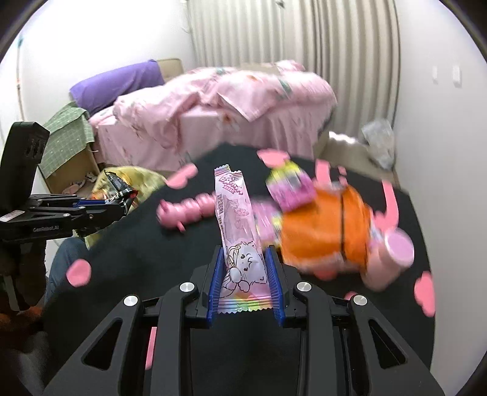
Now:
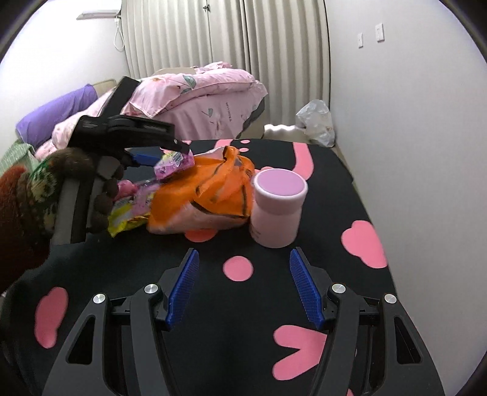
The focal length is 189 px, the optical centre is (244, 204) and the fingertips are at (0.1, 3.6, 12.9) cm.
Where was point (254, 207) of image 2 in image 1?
[372, 257]
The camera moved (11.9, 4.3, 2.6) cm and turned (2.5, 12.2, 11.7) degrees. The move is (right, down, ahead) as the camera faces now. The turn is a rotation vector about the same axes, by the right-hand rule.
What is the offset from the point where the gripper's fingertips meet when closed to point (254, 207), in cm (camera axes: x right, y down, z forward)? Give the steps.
Same point in image 1: (372, 257)
Lens distortion: too large to triangulate
Estimated depth ≈ 17.9 cm
Right of the camera = (x - centre x) × depth / focal length = (254 - 244) × 17.9 / 189 = 0.9 cm
Down from the camera = (y - centre y) × depth / focal length = (207 - 204) × 17.9 / 189 = 0.3 cm
Offset = (right, down, depth) - fingertips = (0.9, 0.3, 17.9) - (0.1, 3.6, 12.9) = (0.8, -3.3, 5.0) cm
Between the fingers? no
